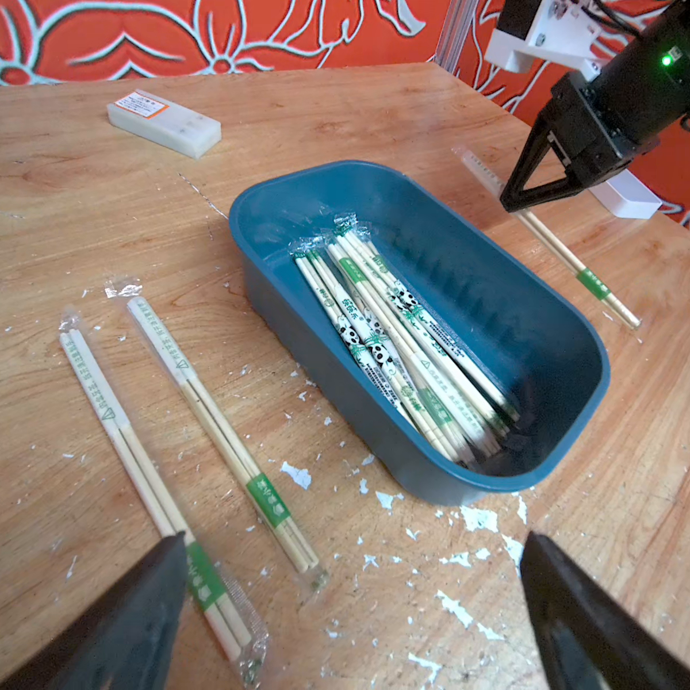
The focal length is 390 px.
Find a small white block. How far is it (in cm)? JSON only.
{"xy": [154, 118], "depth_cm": 38.1}
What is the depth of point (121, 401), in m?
0.226
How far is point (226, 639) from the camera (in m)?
0.170
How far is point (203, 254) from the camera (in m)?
0.312
